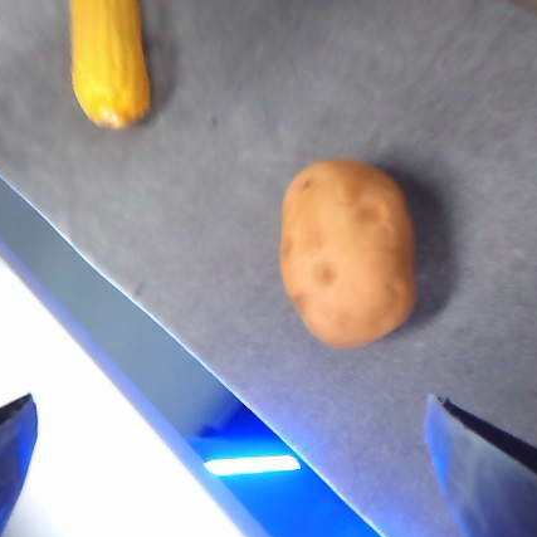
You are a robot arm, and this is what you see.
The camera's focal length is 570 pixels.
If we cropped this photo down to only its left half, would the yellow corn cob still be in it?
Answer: yes
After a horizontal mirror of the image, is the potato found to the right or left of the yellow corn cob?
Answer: left
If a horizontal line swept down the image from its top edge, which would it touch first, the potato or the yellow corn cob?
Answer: the yellow corn cob
